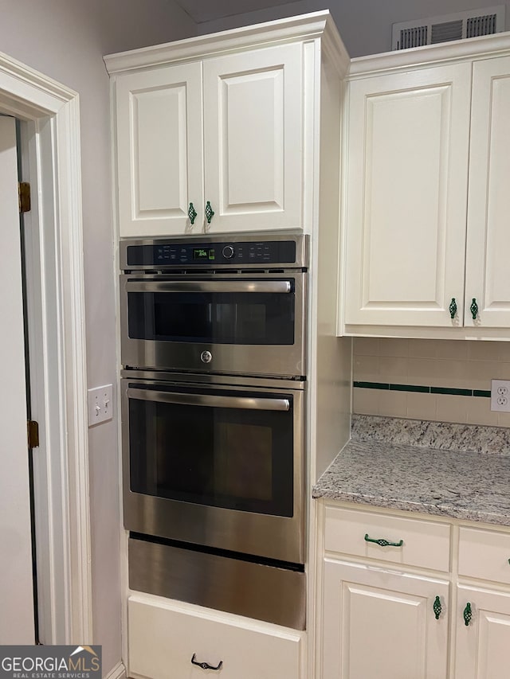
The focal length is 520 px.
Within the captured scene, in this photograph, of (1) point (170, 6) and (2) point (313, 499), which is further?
(1) point (170, 6)

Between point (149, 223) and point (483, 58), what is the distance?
1207mm

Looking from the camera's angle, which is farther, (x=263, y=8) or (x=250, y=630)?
(x=263, y=8)

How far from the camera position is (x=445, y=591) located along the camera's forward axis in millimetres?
1545

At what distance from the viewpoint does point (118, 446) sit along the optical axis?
1.94 metres

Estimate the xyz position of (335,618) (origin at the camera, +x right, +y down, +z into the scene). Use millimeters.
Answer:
(258, 902, 1680)

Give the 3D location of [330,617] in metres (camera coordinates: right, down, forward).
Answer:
(0.24, 0.90, 1.69)

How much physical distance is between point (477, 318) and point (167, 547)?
135 cm

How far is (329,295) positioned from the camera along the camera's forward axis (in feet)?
5.84

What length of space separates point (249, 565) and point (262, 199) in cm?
121

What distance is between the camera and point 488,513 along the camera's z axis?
1477mm

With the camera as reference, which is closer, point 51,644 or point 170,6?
point 51,644

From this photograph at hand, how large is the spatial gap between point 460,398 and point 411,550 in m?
0.71

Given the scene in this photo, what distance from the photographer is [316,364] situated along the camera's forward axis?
165cm

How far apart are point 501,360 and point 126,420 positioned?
1.43m

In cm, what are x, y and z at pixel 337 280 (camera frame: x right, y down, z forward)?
(30, -21, 187)

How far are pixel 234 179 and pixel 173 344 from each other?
1.93ft

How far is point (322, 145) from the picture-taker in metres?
1.61

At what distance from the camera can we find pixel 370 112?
70.9 inches

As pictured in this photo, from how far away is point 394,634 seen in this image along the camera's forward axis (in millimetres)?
1607

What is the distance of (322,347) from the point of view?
172 cm
